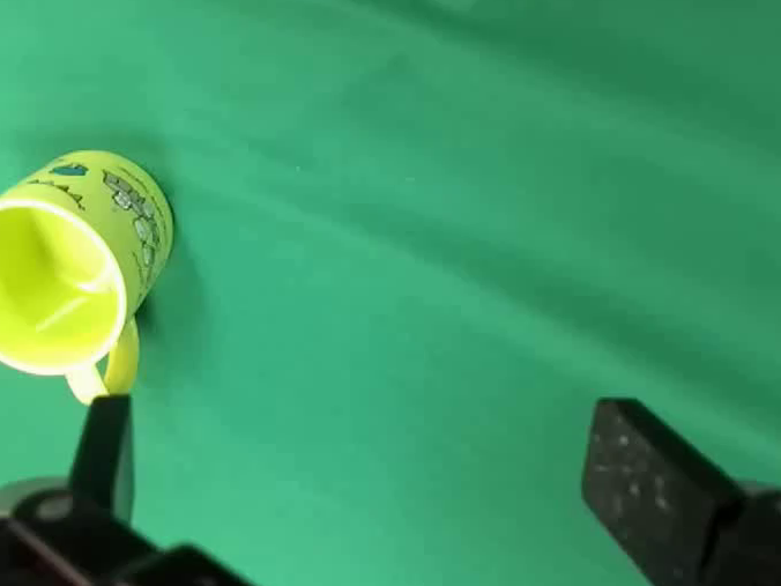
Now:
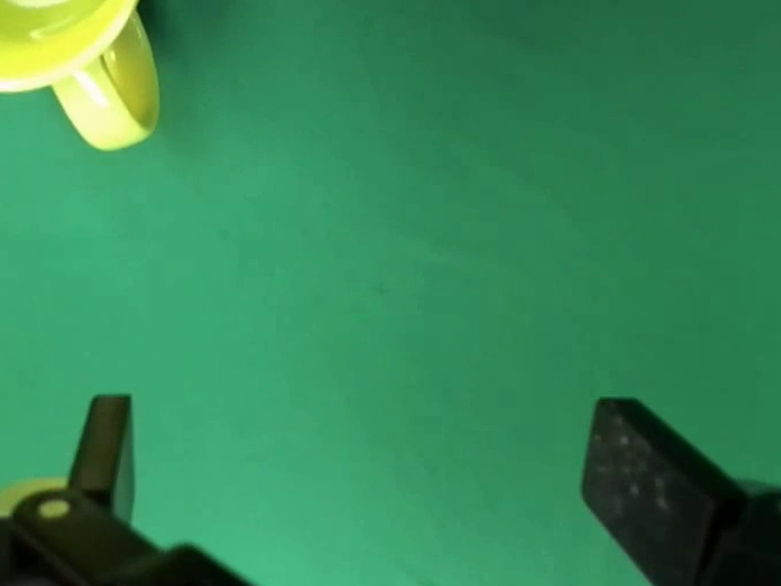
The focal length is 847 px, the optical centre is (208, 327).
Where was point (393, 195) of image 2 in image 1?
[292, 453]
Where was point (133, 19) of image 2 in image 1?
[127, 325]
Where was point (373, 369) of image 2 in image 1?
[271, 569]
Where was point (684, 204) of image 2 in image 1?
[491, 498]
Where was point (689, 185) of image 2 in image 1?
[494, 486]
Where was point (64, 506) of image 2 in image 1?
on the gripper
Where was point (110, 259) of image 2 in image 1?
hidden
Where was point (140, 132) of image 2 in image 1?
hidden
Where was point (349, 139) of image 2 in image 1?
[265, 411]
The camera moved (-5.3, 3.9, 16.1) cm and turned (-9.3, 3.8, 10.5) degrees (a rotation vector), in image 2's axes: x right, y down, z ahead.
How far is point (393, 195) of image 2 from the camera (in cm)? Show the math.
Match in image 1: (292, 453)
Lens distortion: small
With the camera's turn undone = (292, 453) rotated by (9.3, -3.8, -10.5) degrees = (244, 303)
Parallax in x = 244 - 393 = -149 px
Pixels from centre = 244 - 208 = 36 px
Depth = (focal length × move right - pixels from centre × move ahead) / parallax = (847 × (-5.3) - 36 × 16.1) / (-149) = (-4489.1 - 579.6) / (-149) = -5068.7 / (-149) = 34.0 cm
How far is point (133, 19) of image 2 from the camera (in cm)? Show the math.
Match in image 1: (127, 325)
Lens distortion: small
With the camera's turn undone = (127, 325) rotated by (9.3, -3.8, -10.5) degrees = (57, 207)
Parallax in y = 207 - 19 = 188 px
Pixels from centre = 207 - 327 = -120 px
Depth = (focal length × move down - pixels from centre × move ahead) / parallax = (847 × 3.9 - (-120) × 16.1) / 188 = (3303.3 - (-1932)) / 188 = 5235.3 / 188 = 27.8 cm
